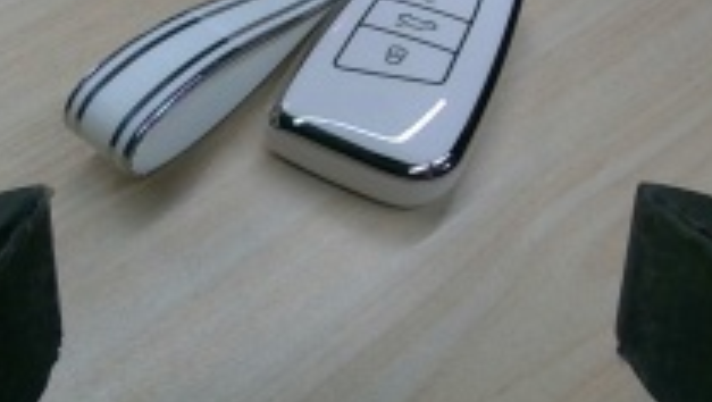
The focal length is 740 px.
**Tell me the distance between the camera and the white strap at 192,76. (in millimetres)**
142 mm.

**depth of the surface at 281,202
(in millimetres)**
152 mm.

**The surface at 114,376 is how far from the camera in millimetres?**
129 mm.

